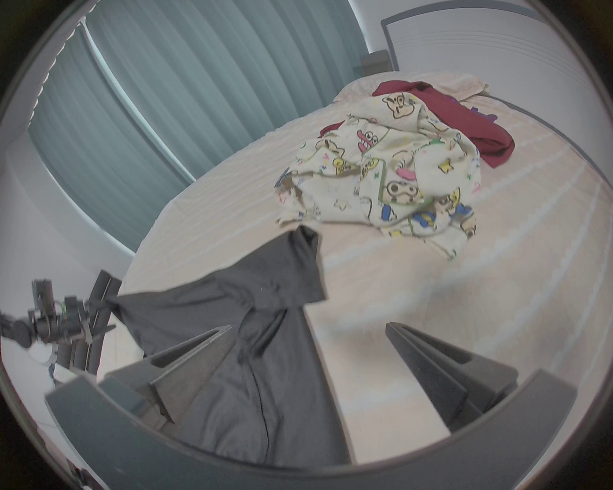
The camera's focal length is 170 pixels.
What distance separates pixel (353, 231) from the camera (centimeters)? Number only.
21.7

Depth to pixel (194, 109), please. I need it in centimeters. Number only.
86.7

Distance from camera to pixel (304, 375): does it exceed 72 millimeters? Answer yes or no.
Yes

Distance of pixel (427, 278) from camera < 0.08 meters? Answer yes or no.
No

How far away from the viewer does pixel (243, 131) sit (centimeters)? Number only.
109.9

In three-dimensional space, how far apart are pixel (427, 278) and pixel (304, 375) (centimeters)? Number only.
15.7

